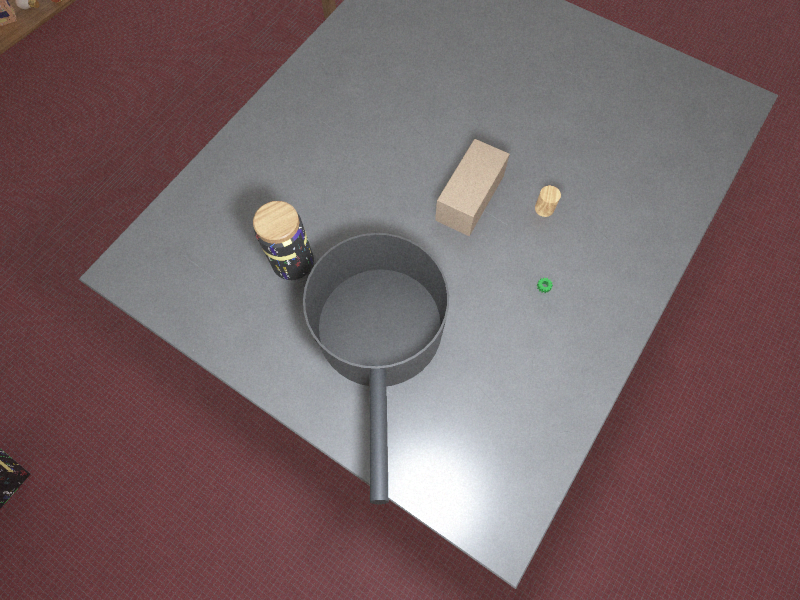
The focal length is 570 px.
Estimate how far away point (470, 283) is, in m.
0.916
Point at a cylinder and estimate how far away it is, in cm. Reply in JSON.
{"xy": [547, 201], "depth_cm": 92.1}
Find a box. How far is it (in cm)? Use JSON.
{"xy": [471, 187], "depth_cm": 90.8}
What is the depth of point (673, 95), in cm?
105.1
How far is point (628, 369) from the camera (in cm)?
86.0
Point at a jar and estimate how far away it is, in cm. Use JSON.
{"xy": [283, 240], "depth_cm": 80.2}
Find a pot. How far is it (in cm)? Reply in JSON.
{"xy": [377, 322], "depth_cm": 88.9}
